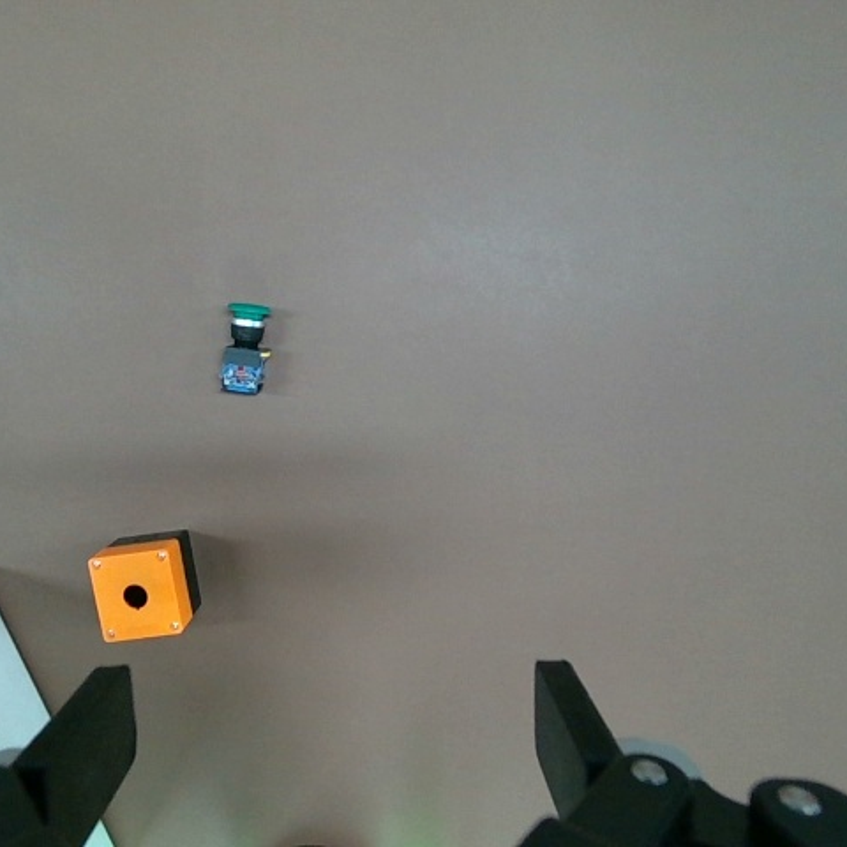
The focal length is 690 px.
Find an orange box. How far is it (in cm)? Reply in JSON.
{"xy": [147, 586], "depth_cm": 59.1}
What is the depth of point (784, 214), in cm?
59.7
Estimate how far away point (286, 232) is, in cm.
61.0
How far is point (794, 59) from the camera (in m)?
0.579
